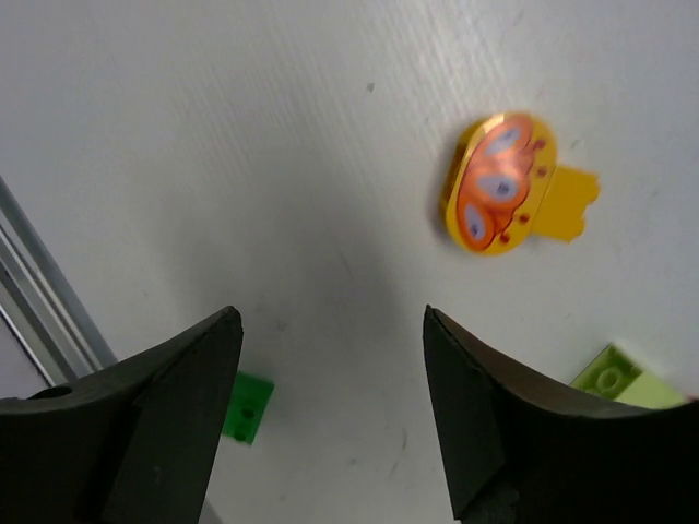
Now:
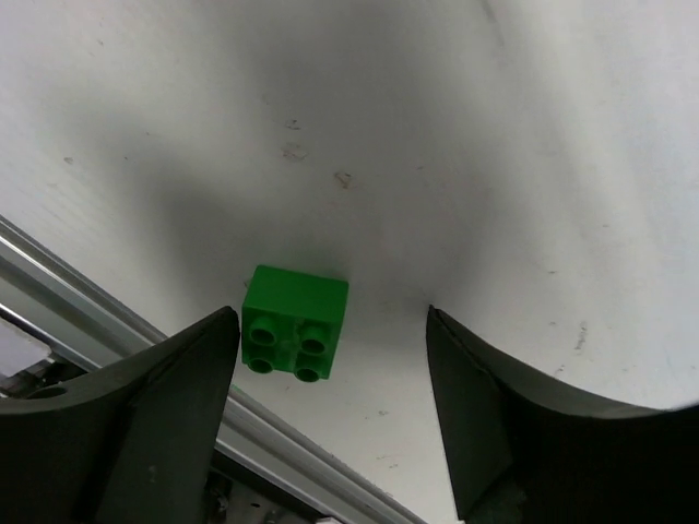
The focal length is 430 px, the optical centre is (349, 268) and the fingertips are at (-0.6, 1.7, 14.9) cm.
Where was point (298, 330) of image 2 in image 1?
[240, 403]
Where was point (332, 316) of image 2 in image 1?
[261, 399]
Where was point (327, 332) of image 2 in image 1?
[256, 408]
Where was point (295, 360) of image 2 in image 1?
[235, 425]
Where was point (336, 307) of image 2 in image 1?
[265, 395]
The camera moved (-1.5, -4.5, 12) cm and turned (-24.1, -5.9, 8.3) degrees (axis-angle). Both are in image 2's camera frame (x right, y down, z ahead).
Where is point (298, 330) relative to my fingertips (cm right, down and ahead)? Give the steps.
Match in image 1: (240, 403)
Lens distortion: small
Without the rotation = (240, 403) rotated by (24.1, 5.9, -8.3) degrees = (297, 228)
Parallax in y = 228 - 330 = -102 px
Pixels from centre = 228 - 268 = -40 px
Depth = (focal length * move down - pixels from centre * move ahead) / parallax = (430 * (-4.5) - (-40) * 12) / (-102) = (-1935 - (-480)) / (-102) = -1455 / (-102) = 14.3 cm
Right of the camera = (x - centre x) * depth / focal length = (298 - 349) * 14.3 / 430 = -1.7 cm
Down from the camera = (y - centre y) * depth / focal length = (330 - 268) * 14.3 / 430 = 2.1 cm
Offset = (right, down, depth) - fingertips = (-1.7, 2.1, 14.3) - (-0.6, 1.7, 14.9) = (-1.1, 0.4, -0.6) cm
Is that point where the fingertips would close? yes
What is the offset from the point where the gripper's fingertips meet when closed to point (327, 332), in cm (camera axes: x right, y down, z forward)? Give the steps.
Match in image 1: (256, 408)
Lens distortion: small
Without the rotation = (256, 408) rotated by (24.1, 5.9, -8.3) degrees = (312, 230)
Parallax in y = 230 - 332 = -102 px
Pixels from centre = 230 - 268 = -38 px
Depth = (focal length * move down - pixels from centre * move ahead) / parallax = (430 * (-4.5) - (-38) * 12) / (-102) = (-1935 - (-456)) / (-102) = -1479 / (-102) = 14.5 cm
Right of the camera = (x - centre x) * depth / focal length = (327 - 349) * 14.5 / 430 = -0.7 cm
Down from the camera = (y - centre y) * depth / focal length = (332 - 268) * 14.5 / 430 = 2.2 cm
Offset = (right, down, depth) - fingertips = (-0.7, 2.2, 14.5) - (-0.6, 1.7, 14.9) = (-0.1, 0.5, -0.4) cm
Is that point where the fingertips would close? yes
